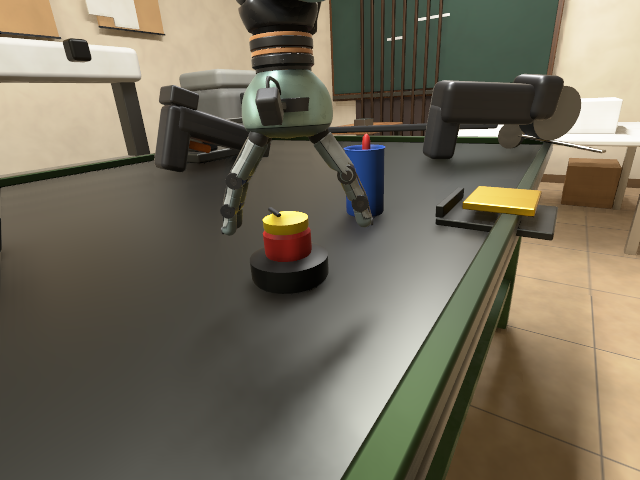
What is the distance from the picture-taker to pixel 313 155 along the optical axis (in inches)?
60.50

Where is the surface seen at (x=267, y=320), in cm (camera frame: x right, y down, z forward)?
(-5.7, 8.8, 38.8)

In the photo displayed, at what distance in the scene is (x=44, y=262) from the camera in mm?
574

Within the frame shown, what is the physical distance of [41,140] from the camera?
12.324 ft

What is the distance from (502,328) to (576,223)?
189.7cm

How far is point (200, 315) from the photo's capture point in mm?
404

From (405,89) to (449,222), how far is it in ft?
15.53

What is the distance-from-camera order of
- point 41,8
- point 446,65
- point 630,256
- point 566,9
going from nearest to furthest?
point 630,256 → point 41,8 → point 566,9 → point 446,65

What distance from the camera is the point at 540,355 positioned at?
5.078 feet

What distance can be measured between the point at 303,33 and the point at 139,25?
5.13 m

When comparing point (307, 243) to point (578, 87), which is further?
point (578, 87)

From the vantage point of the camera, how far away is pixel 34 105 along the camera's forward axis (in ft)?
12.01

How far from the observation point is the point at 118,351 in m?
0.35

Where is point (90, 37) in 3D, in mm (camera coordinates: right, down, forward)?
(-2558, -2257, 3976)

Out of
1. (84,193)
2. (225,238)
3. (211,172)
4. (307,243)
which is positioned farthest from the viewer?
(211,172)

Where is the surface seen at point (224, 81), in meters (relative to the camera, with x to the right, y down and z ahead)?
(-0.834, -1.385, 3.117)

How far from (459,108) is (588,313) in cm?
138.8

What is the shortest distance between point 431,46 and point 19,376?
5.14 m

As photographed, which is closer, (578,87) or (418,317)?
(418,317)

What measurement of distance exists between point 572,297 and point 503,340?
63.5cm

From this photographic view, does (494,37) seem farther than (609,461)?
Yes

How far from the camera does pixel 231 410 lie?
27.6cm

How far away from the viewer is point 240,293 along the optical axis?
447mm
